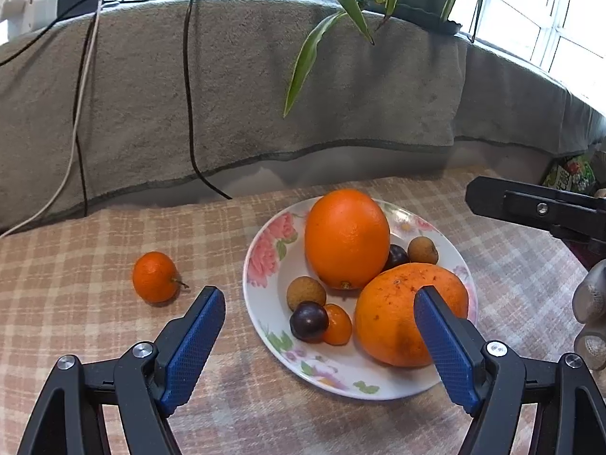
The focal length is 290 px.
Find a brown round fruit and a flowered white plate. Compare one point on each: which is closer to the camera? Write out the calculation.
Brown round fruit: at (305, 289), depth ≈ 19.1 cm
Flowered white plate: at (345, 371), depth ≈ 16.0 cm
Comparison: 16.0 < 19.1
Answer: flowered white plate
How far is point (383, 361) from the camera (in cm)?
16.2
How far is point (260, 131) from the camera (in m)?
0.28
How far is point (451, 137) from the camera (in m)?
0.32
